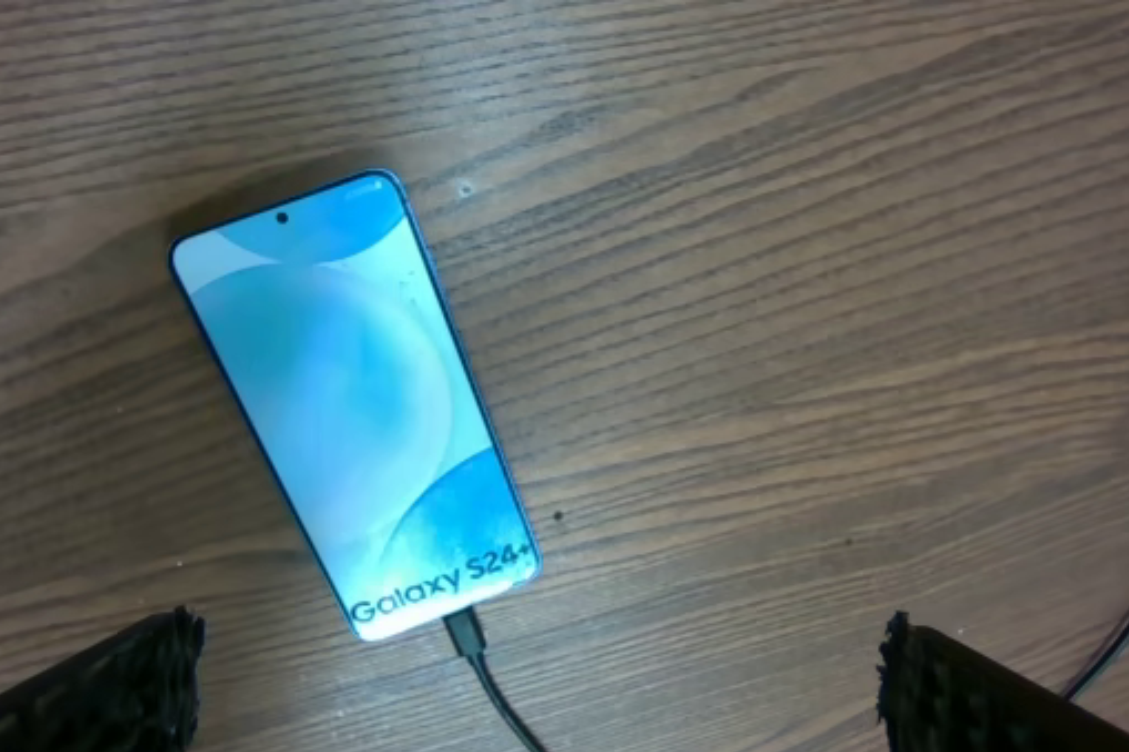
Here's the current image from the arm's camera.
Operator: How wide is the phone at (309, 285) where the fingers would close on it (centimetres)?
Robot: 7.2 centimetres
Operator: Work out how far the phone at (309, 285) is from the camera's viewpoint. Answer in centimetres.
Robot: 22.6 centimetres
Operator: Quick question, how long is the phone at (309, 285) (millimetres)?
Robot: 156 millimetres
